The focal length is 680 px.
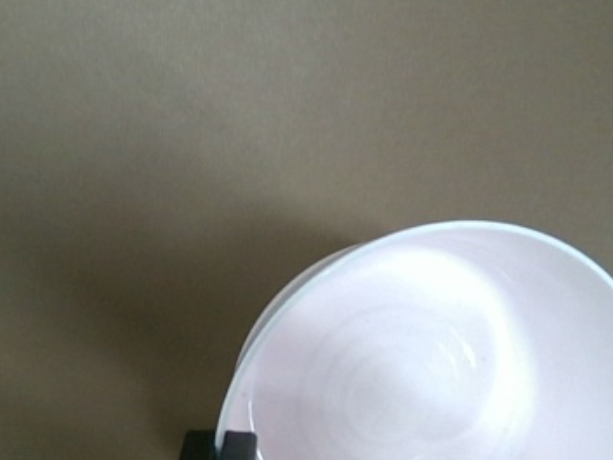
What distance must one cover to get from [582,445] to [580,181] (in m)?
0.133

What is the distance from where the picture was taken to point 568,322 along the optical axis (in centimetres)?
18.3

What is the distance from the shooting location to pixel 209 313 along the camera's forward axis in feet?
0.881

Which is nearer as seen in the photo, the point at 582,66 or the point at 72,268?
the point at 72,268

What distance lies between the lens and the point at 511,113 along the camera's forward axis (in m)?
0.277

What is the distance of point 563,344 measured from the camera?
190 mm

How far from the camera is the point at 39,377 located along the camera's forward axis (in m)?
0.260

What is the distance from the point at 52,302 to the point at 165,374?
0.174 ft

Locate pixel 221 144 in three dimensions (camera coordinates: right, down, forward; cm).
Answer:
(-3.3, -3.3, 25.8)

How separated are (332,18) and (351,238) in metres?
0.087

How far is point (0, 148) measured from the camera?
24.2 cm

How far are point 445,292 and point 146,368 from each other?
0.129 m

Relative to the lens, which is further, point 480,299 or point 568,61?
point 568,61

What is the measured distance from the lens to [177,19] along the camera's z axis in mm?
246

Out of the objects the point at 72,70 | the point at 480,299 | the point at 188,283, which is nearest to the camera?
the point at 480,299

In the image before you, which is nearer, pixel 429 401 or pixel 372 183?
pixel 429 401

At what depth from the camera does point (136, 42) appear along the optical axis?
245 mm

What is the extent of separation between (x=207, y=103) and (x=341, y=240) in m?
0.076

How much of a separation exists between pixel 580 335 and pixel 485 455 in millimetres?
51

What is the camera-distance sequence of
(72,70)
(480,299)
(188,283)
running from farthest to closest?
(188,283)
(72,70)
(480,299)

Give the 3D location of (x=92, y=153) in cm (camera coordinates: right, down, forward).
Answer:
(-8.1, -2.9, 24.9)

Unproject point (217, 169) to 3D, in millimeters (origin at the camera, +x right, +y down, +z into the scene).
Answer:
(-35, -24, 259)

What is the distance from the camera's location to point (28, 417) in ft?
0.860
